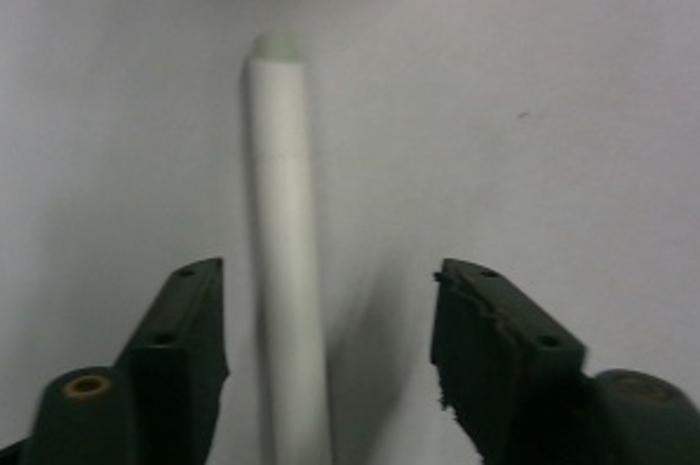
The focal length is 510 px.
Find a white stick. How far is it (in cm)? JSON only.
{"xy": [278, 113], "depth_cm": 11.4}
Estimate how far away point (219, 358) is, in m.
0.10
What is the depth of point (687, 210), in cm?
12.1
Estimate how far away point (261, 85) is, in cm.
11.6
